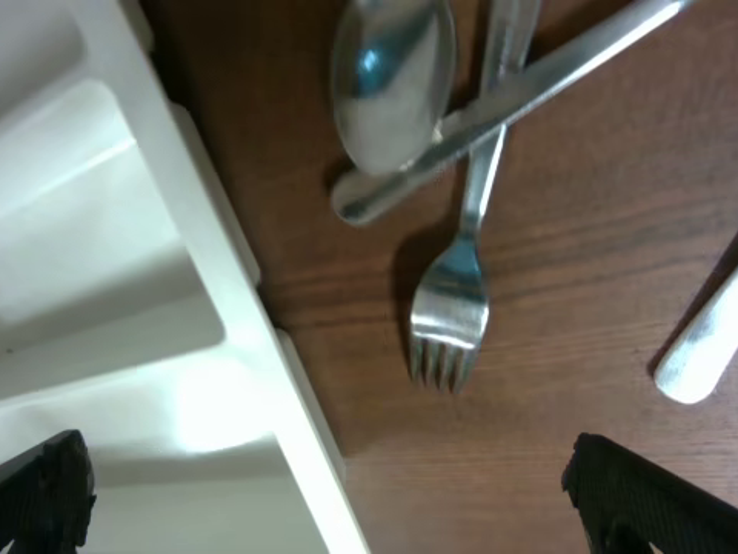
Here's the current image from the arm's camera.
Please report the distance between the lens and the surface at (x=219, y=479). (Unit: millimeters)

The surface at (x=219, y=479) sits about 271mm away.

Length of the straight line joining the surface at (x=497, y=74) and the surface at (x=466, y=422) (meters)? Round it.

Around 0.14m, point to point.

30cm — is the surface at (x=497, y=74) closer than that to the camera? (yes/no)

yes

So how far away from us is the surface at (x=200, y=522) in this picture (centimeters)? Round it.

The surface at (x=200, y=522) sits about 29cm away.

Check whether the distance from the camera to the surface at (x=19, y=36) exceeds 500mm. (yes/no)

no

